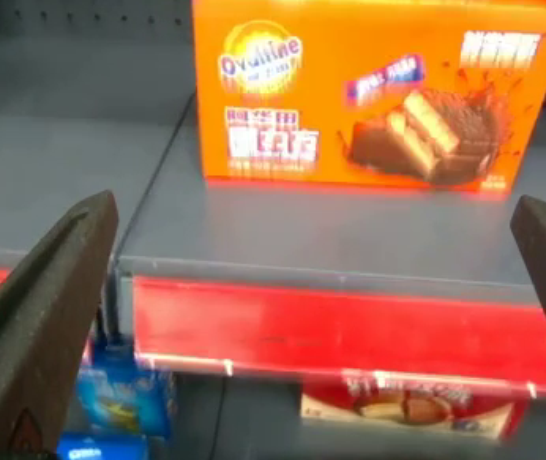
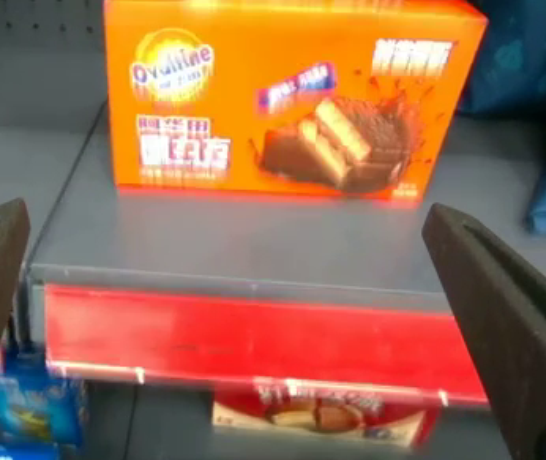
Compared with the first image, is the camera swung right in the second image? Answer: yes
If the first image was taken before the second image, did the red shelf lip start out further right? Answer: yes
